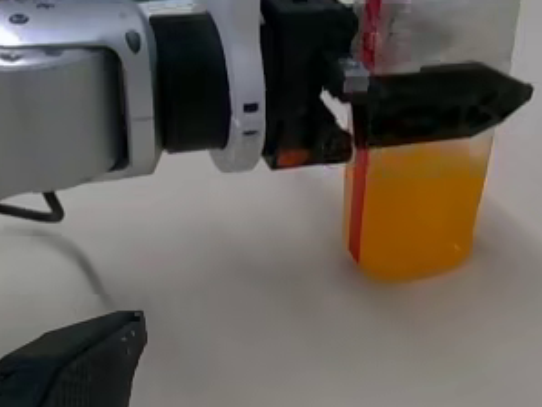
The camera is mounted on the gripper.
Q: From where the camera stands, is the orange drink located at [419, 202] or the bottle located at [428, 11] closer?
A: The bottle, it seems.
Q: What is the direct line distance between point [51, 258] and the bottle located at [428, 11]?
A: My estimate is 206 mm.
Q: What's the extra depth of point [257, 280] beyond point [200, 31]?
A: It's 83 mm deeper.
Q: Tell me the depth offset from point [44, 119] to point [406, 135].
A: 38 mm farther.
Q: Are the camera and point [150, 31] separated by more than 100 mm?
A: yes
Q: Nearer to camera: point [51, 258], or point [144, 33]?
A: It looks like point [144, 33] is nearer.
